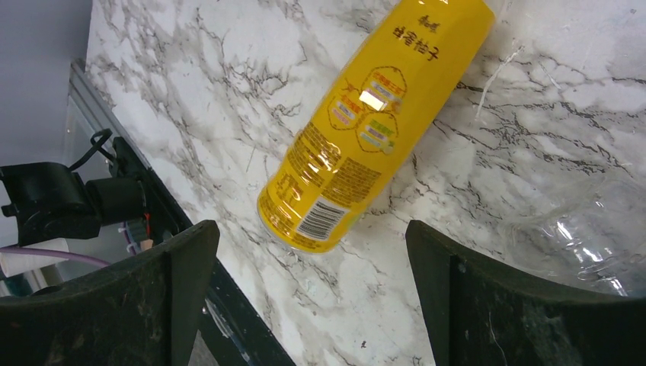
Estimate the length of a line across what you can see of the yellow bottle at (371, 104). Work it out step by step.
True size ≈ 5.5 cm
Endpoints: (336, 80), (418, 138)
Size in the image = √((418 − 336)² + (138 − 80)²) = 100 px
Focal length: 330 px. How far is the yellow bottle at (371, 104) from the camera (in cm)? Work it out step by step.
Depth = focal length × true size / size in the image = 330 × 5.5 / 100 = 18.1 cm
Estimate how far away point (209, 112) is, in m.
0.353
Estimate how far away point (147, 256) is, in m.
0.100
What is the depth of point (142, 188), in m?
0.444
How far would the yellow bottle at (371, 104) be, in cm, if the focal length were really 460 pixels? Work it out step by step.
Depth = focal length × true size / size in the image = 460 × 5.5 / 100 = 25.3 cm
